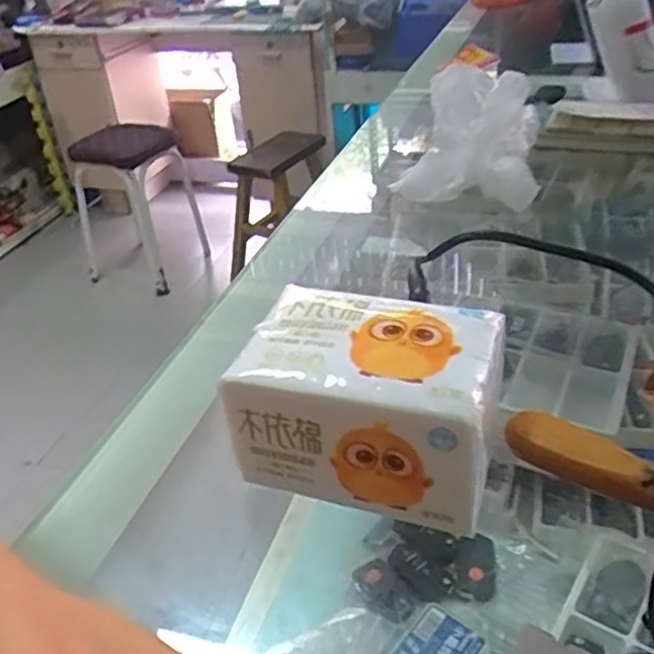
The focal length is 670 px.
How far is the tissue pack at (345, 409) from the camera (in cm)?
32.4
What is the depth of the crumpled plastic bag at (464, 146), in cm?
62.0
